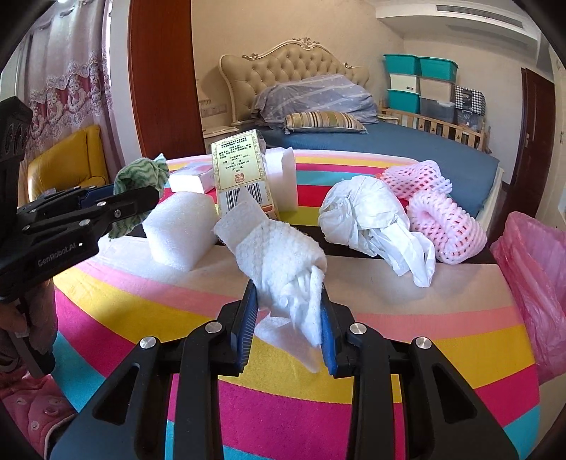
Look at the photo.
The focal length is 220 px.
farther from viewpoint point <263, 136> vs point <423, 257>: point <263, 136>
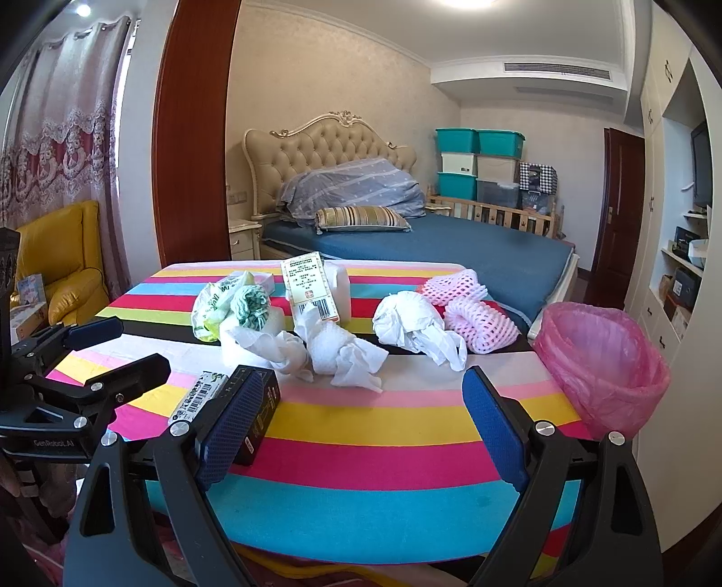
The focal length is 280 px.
farther from viewpoint point <514, 140> vs point <452, 195>: point <452, 195>
